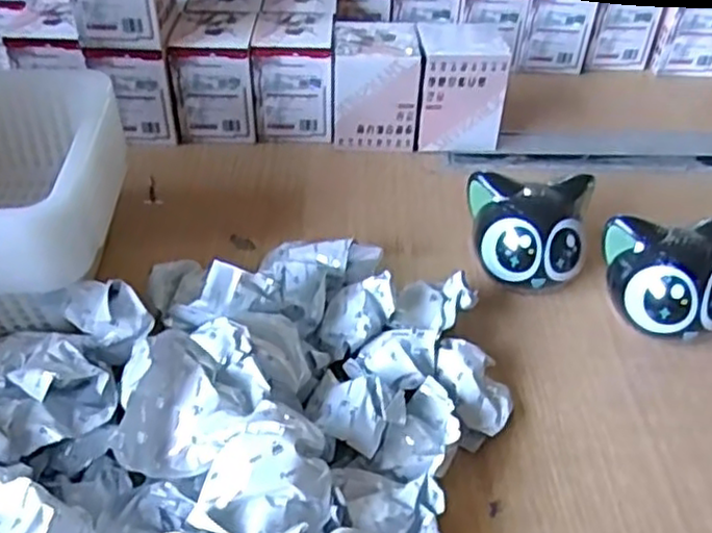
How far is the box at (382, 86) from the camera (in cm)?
76.8
